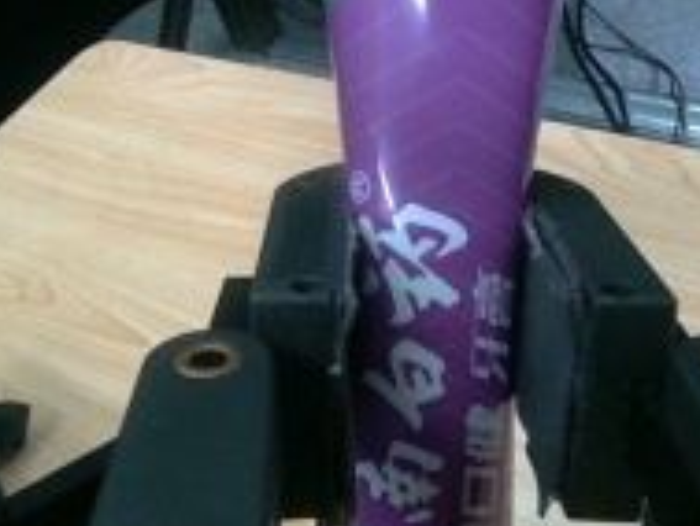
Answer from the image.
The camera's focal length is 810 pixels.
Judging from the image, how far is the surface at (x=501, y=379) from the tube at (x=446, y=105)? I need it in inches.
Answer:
Approximately 1.3in.
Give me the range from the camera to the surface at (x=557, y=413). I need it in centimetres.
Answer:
8.3cm.
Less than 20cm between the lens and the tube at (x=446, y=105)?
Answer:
yes
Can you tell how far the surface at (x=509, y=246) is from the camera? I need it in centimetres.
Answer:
Looks like 9.0cm.
